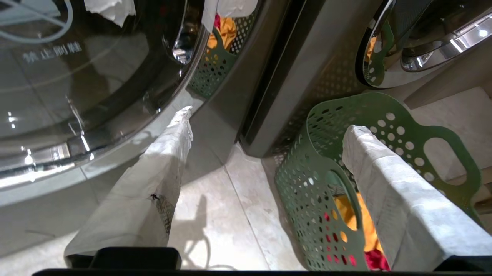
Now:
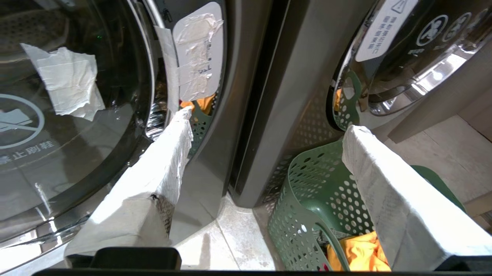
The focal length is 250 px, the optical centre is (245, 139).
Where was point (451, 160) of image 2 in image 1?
[464, 132]
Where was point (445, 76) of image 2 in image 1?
[490, 33]
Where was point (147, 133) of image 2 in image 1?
[174, 54]
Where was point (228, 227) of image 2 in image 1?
[235, 173]
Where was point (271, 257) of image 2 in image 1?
[276, 205]
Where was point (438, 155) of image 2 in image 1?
[451, 126]
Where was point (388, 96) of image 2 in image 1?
[423, 51]
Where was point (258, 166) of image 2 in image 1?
[275, 112]
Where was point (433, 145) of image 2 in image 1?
[449, 115]
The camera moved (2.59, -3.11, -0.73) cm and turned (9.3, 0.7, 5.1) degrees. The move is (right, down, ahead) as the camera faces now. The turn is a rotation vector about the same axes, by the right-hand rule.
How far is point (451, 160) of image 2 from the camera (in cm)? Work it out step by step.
Match in image 1: (464, 132)
Lens distortion: small
Corrected for the turn = (464, 132) rotated by (-9.3, -0.7, -5.1) degrees = (459, 153)
Disparity in x = 459 − 451 = 8 px, too small to triangulate
Depth ≈ 101.0 cm
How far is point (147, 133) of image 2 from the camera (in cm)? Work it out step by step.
Match in image 1: (174, 54)
Lens distortion: small
Corrected for the turn = (174, 54) rotated by (-9.3, -0.7, -5.1) degrees = (168, 103)
Disparity in y = 103 − 133 = -30 px
Pixels from centre = 103 − 139 = -36 px
Depth = (focal length × move down − pixels from centre × move ahead) / disparity = (250 × (-3.11) − (-36) × (-0.73)) / (-30) = (-777.5 − 26.28) / (-30) = -803.78 / (-30) = 26.8 cm
